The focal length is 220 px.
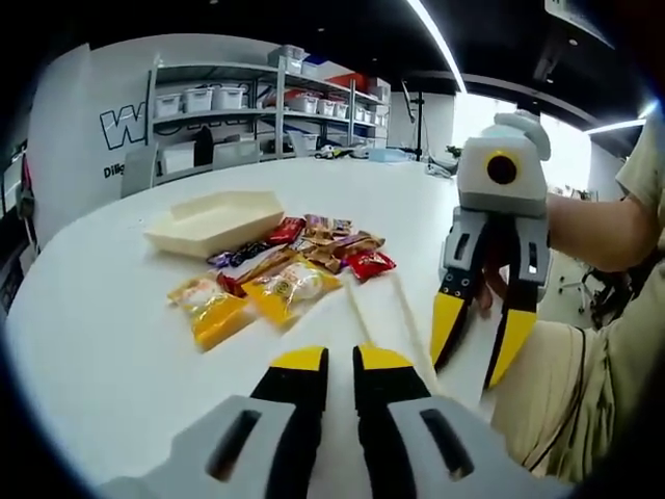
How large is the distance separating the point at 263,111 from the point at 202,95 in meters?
0.746

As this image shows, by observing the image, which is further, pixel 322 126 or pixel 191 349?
pixel 322 126

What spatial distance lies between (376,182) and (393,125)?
15.632 ft

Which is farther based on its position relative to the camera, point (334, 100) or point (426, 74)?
point (426, 74)

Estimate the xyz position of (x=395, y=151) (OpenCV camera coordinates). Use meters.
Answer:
(0.387, -0.648, 1.321)

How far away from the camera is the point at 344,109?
9.798ft

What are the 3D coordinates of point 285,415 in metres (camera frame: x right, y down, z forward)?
(-0.017, 0.054, 0.055)

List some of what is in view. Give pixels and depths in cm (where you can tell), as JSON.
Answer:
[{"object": "wall lettering", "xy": [127, 128]}, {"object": "shelving", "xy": [266, 103]}, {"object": "snack packets", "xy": [282, 273], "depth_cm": 17.4}]

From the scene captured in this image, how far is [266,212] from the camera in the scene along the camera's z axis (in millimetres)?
330

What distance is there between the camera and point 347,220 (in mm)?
310

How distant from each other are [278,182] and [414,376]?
59.8 cm

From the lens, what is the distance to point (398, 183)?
63.8 cm

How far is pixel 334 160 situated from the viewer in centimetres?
115.8

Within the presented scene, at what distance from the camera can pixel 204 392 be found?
0.089 meters

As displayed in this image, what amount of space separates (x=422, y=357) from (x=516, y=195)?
5.20 inches

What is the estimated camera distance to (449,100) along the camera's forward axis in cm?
384.2

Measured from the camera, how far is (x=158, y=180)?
57.29 inches

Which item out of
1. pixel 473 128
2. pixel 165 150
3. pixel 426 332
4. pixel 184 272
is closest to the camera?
pixel 426 332
